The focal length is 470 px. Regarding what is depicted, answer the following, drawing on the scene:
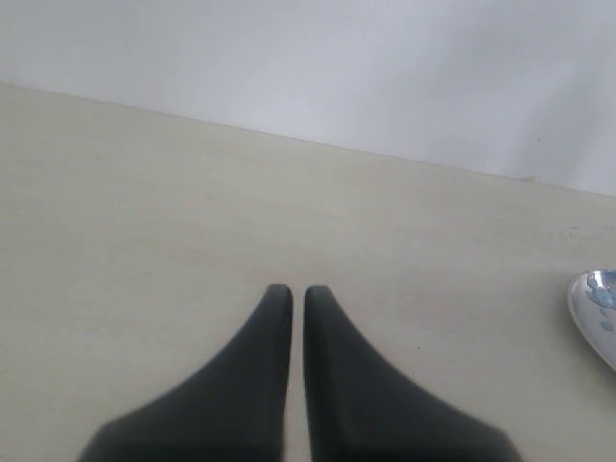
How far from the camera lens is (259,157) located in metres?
0.624

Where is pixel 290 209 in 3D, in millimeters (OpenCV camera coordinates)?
(-18, 0, 528)

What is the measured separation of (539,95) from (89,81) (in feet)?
1.992

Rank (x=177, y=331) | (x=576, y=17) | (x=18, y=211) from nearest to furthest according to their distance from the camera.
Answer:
(x=177, y=331), (x=18, y=211), (x=576, y=17)

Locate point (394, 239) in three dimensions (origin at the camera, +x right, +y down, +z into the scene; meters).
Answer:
(0.095, 0.032, 0.512)

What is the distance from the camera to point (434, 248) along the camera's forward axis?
1.676 ft

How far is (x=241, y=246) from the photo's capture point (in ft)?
1.489

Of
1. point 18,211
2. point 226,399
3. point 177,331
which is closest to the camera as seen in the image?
point 226,399

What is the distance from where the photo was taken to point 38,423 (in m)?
0.278

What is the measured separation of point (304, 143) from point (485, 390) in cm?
42.6

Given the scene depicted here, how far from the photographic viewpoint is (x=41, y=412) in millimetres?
285

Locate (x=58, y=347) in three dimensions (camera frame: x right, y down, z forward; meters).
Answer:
(-0.168, 0.094, 0.324)

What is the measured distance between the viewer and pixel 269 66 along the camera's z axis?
0.632 metres

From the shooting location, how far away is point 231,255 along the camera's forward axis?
0.440m

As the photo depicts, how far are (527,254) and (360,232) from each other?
191mm

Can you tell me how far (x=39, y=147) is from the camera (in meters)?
0.548

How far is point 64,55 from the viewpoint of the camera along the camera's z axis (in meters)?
0.643

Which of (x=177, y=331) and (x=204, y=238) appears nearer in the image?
(x=177, y=331)

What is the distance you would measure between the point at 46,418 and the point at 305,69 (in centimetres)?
49.0

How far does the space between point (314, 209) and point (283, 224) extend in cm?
5.2

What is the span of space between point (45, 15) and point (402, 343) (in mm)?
591

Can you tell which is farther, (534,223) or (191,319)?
(534,223)

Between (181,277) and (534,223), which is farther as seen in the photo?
(534,223)
